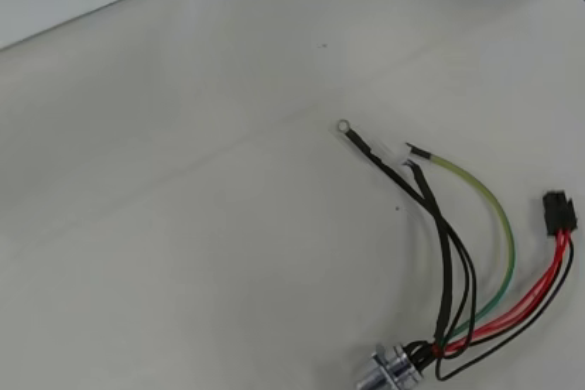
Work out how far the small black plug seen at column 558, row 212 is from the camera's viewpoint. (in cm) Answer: 33.6 centimetres
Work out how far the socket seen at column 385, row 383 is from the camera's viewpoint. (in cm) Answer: 28.9 centimetres
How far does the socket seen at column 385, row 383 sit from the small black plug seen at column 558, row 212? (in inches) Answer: 5.9 inches
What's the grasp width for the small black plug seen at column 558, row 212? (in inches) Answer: 0.7 inches
